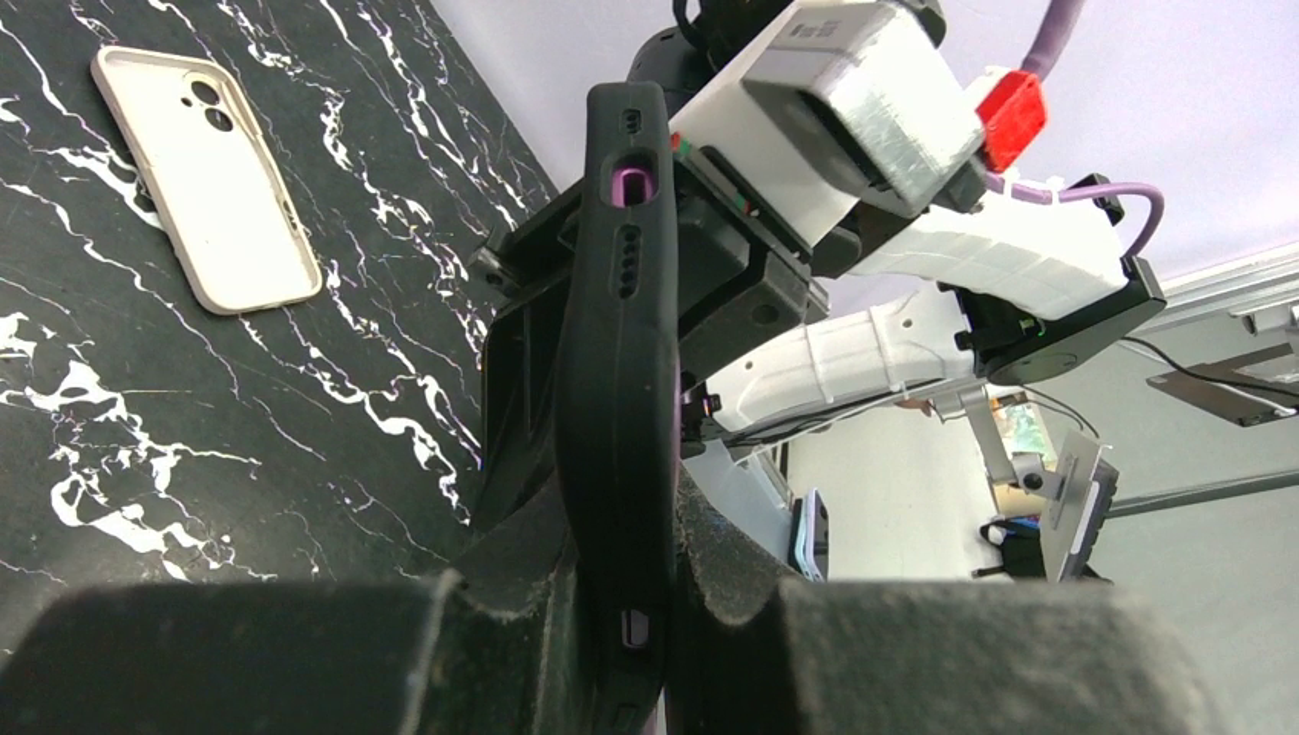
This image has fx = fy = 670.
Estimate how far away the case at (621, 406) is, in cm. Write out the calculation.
Real span: about 1.3 cm
Edge pixels: (553, 406), (676, 407)
Span in the image = sqrt((676 - 553)^2 + (407 - 406)^2) = 123 px
Depth = focal length * real span / span in the image = 670 * 1.3 / 123 = 7.1 cm
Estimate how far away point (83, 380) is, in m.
0.298
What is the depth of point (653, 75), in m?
0.244
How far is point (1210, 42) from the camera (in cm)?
56.7
